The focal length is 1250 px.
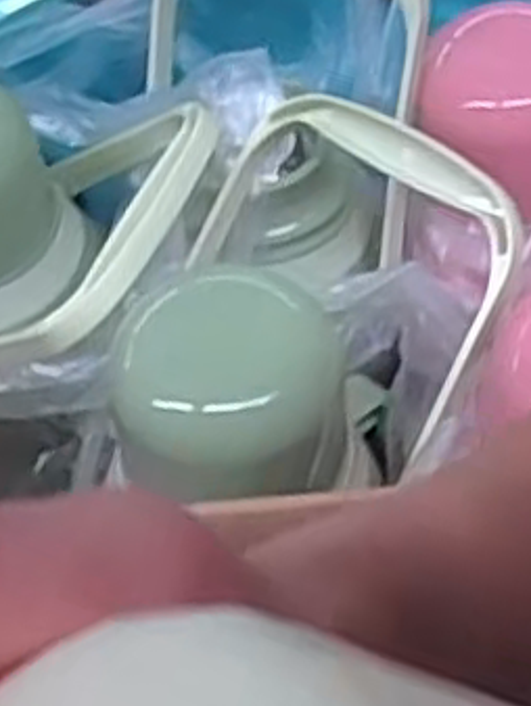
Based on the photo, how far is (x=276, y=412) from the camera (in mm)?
525

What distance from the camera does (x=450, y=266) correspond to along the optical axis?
0.69 metres

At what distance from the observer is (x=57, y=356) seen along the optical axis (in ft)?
1.91

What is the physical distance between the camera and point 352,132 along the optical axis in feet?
1.94

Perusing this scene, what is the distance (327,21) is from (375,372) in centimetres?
20.9

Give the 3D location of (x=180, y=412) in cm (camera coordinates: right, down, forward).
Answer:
(-3.5, 2.4, 52.3)

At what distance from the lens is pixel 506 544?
233 millimetres

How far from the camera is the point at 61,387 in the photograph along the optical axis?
1.940 feet

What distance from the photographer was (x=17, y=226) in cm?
66.2

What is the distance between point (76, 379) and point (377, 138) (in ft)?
0.59

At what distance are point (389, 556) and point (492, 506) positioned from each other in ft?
0.09

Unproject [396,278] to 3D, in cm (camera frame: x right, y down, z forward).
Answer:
(6.6, -3.8, 62.8)

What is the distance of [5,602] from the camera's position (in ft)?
0.46

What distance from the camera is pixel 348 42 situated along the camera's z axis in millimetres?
718

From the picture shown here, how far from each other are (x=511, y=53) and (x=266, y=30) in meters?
0.17

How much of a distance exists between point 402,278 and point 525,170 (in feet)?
0.28

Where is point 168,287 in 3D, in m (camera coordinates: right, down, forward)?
(-0.044, -0.030, 0.566)
